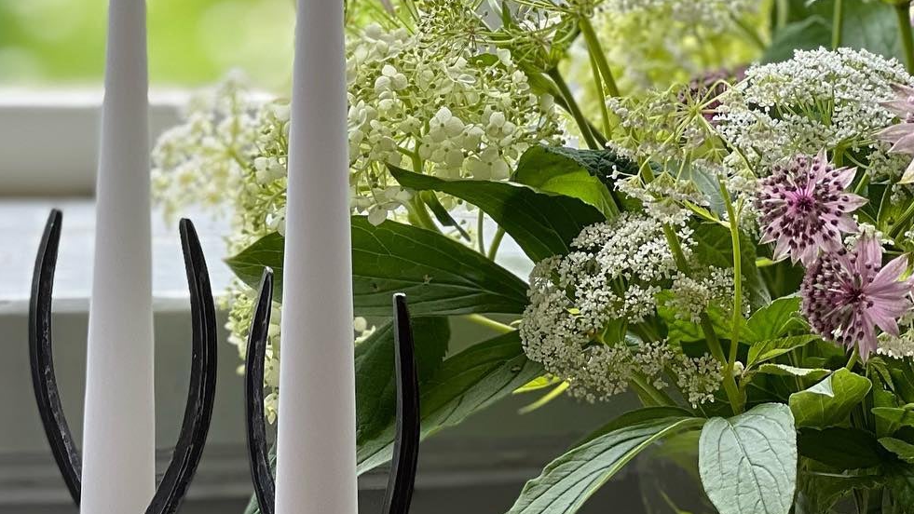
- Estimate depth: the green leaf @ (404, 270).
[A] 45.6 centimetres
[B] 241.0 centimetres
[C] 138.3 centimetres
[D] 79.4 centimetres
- D
